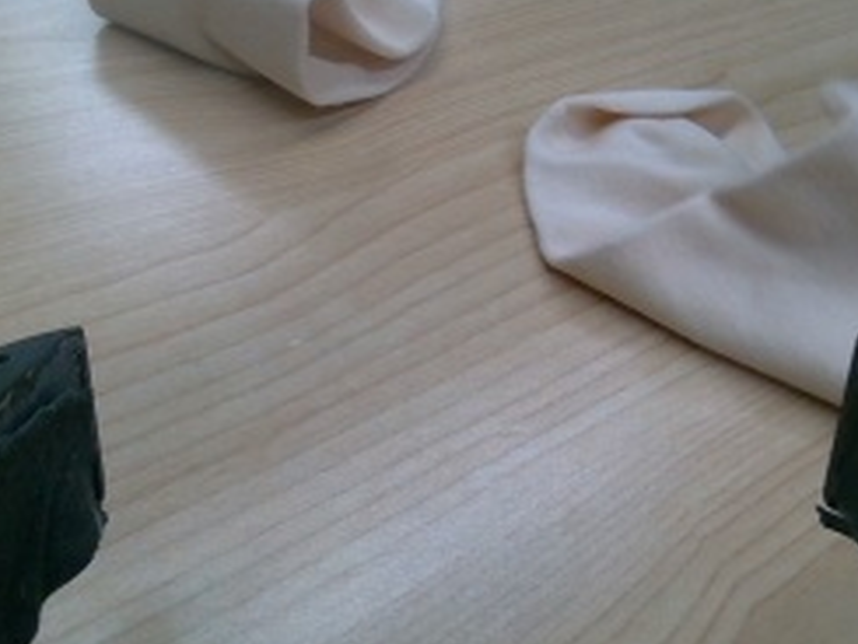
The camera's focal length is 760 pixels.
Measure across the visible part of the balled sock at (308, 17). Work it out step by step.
Physical size ≈ 9.2 cm
Edges: (106, 17), (439, 17)
Size in the image = 439 − 106 = 333 px
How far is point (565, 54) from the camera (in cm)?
23.3
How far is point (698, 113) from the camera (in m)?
0.203
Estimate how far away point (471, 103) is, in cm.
21.1
